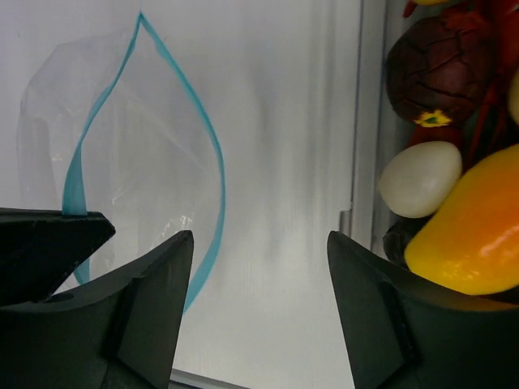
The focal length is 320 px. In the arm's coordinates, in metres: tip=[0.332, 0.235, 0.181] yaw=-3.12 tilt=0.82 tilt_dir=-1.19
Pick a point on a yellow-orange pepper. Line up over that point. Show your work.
Yellow-orange pepper: at (470, 235)
Where the gripper would land: (322, 198)
Gap right in the picture ≈ 0.104 m
Gap up in the picture ≈ -0.008 m
Picture right, in the arm's axes = (cos(yaw), sin(yaw)) = (cos(-3.12), sin(-3.12)) = (-1.000, -0.022)
Picture up, in the arm's axes = (-sin(yaw), cos(yaw)) = (0.022, -1.000)
Move = gap right × picture right + gap up × picture up = 0.104 × (-1.000, -0.022) + (-0.008) × (0.022, -1.000) = (-0.104, 0.006) m
Target = tip + move = (0.332, 0.235) + (-0.104, 0.006) = (0.228, 0.241) m
Distance to move = √((-0.104)² + 0.006²) = 0.104 m
Lined up to begin with (within 0.02 m)? 0.104 ≥ 0.02, so no
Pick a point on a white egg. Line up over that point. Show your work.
White egg: at (419, 178)
Where the gripper would land: (322, 198)
Gap right in the picture ≈ 0.078 m
Gap up in the picture ≈ 0.023 m
Picture right, in the arm's axes = (cos(yaw), sin(yaw)) = (cos(-3.12), sin(-3.12)) = (-1.000, -0.022)
Picture up, in the arm's axes = (-sin(yaw), cos(yaw)) = (0.022, -1.000)
Move = gap right × picture right + gap up × picture up = 0.078 × (-1.000, -0.022) + 0.023 × (0.022, -1.000) = (-0.077, -0.025) m
Target = tip + move = (0.332, 0.235) + (-0.077, -0.025) = (0.255, 0.210) m
Distance to move = √((-0.077)² + (-0.025)²) = 0.081 m
Lined up to begin with (within 0.02 m)? 0.081 ≥ 0.02, so no
